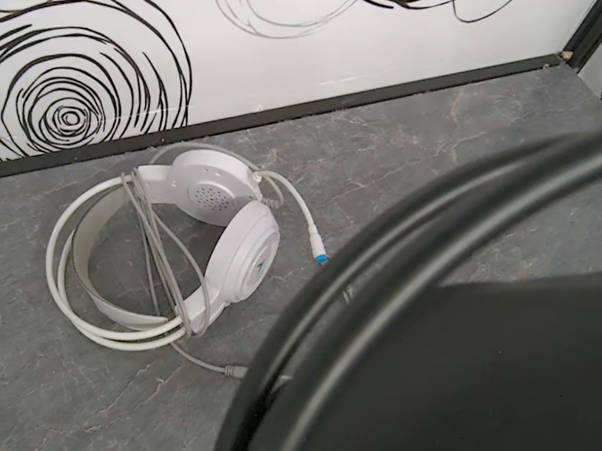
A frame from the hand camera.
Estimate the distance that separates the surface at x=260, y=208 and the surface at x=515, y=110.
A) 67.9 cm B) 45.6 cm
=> B
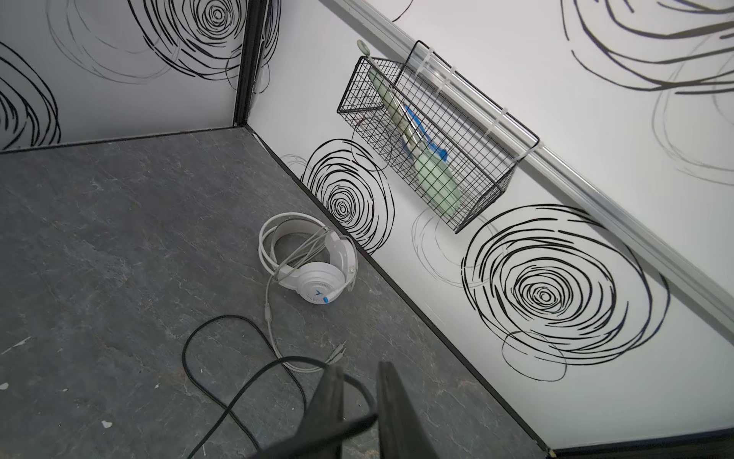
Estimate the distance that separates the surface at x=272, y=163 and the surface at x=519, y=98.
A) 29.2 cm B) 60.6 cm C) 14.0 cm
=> B
